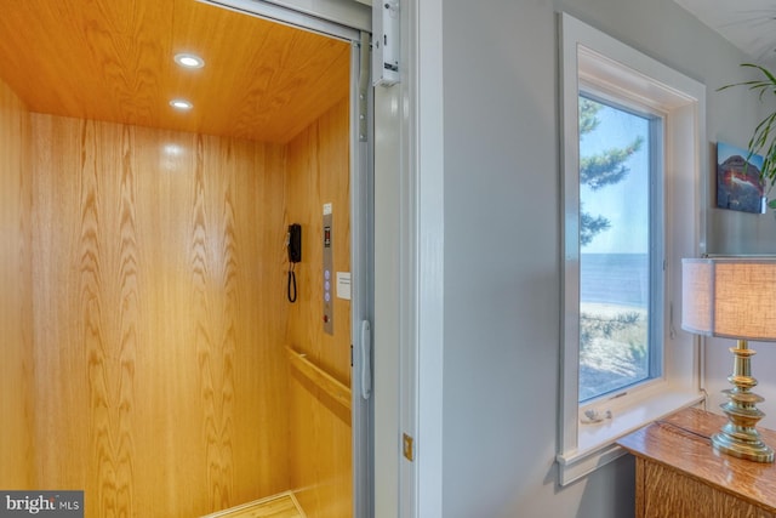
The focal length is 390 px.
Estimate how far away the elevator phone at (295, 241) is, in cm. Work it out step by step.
Edge pixels: (295, 223), (295, 263)
Physical span across the view ≈ 23.5 cm
Span in pixels = 263 - 223 = 40 px
Distance = focal length * physical span / span in pixels = 390 * 23.5 / 40 = 229.1 cm
